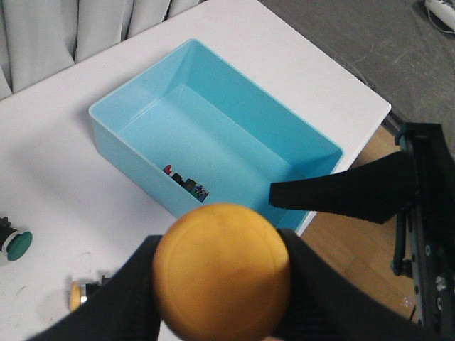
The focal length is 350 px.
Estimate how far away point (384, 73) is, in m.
0.960
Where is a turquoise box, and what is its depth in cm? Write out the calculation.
Location: (192, 115)
Edge pixels: (164, 206), (256, 85)
Size in pixels = √((256 - 164)² + (206 - 85)²) = 152 px
Real size ≈ 24.7 cm
Distance = focal length × real size / size in pixels = 350 × 24.7 / 152 = 56.9 cm
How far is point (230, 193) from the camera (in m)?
0.577
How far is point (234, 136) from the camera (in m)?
0.638
